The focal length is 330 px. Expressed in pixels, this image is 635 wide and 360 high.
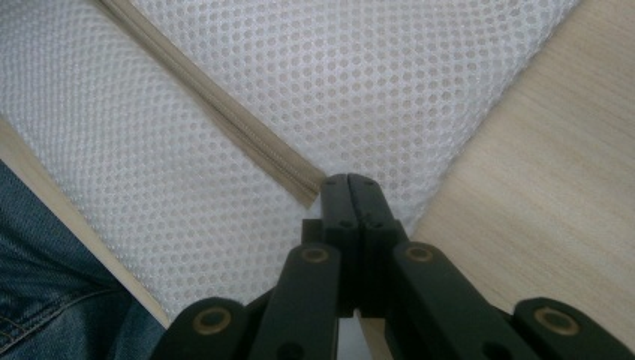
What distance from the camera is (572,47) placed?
0.351 feet

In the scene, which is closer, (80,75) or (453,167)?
(453,167)

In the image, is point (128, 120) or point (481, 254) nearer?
point (481, 254)

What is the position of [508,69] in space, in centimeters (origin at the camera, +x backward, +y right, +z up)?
(-10.6, 6.3, 3.6)

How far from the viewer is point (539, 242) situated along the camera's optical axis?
10.4 cm

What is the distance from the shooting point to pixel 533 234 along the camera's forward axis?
105 millimetres

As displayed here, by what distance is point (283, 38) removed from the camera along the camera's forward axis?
0.394 ft

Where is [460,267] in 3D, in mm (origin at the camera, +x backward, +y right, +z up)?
(-108, 48, -29)

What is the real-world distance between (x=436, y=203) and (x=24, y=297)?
24.9cm

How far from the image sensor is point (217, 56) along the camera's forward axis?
0.403 ft

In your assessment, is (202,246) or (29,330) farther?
(29,330)

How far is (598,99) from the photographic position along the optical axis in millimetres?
104

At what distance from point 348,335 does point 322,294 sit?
0.133ft

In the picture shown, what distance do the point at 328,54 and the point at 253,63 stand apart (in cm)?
2.8

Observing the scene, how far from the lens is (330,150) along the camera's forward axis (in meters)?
0.114

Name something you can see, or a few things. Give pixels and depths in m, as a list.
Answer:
- zipper (216, 113): 0.123 m

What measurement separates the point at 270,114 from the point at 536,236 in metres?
0.098

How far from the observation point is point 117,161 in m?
0.127
